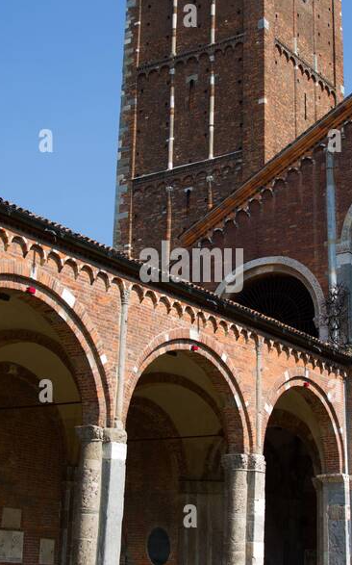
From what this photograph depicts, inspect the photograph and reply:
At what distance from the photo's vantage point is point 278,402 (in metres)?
24.5

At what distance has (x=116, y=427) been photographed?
15980mm

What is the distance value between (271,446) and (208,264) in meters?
5.66

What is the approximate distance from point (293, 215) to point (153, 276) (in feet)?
32.7

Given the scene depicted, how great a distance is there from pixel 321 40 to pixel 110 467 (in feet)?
95.0

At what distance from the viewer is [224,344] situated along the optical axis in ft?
63.4

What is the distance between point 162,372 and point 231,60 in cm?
1844

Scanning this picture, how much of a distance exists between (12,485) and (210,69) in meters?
21.7

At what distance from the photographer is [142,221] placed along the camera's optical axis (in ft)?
123

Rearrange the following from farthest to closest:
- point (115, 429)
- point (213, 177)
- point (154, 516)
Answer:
point (213, 177) → point (154, 516) → point (115, 429)

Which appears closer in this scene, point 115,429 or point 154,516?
point 115,429

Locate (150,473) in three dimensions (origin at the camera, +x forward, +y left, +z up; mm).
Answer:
(23859, 644, -4818)

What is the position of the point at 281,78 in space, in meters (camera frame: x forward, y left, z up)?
(36.64, -4.05, 7.82)

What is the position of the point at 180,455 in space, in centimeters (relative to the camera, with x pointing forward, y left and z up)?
(2423, -11, -445)

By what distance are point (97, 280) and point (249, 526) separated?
6657 millimetres

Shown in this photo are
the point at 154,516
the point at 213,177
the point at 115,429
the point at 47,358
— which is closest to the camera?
the point at 115,429

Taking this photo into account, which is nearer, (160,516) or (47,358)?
(47,358)

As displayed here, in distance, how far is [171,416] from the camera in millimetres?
23880

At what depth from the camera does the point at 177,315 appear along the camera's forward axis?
18069mm

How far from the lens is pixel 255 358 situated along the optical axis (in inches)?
798

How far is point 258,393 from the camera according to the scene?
20.1 m

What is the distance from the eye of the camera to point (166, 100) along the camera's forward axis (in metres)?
38.3

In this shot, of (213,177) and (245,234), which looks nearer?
(245,234)
